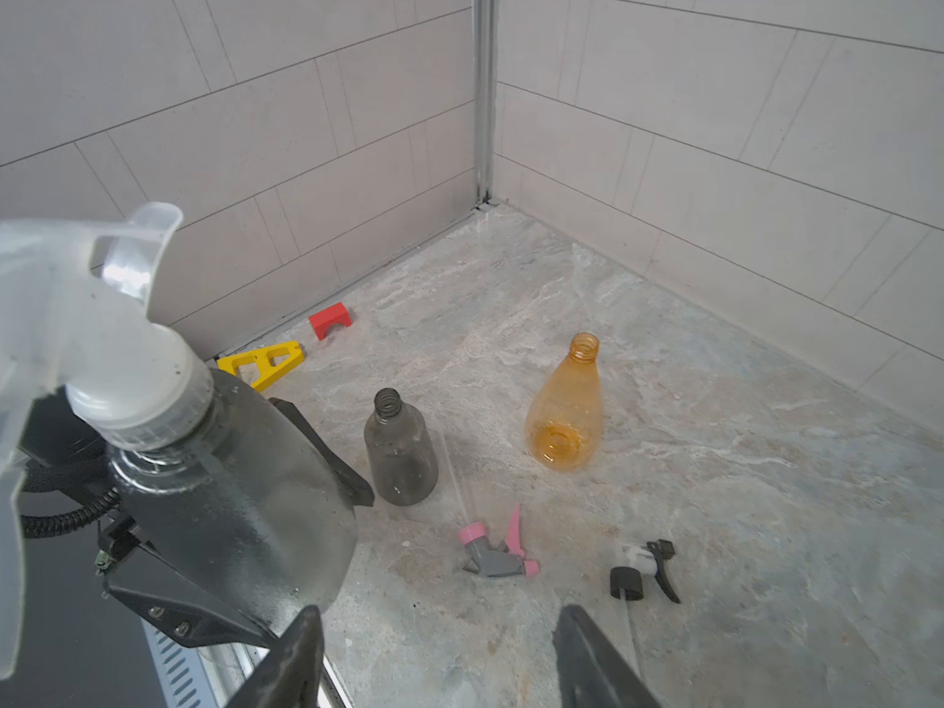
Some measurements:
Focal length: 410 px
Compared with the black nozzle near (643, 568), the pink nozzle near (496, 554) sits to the left in the photo.
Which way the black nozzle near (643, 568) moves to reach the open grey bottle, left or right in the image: left.
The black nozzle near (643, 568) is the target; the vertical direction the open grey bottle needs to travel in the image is down.
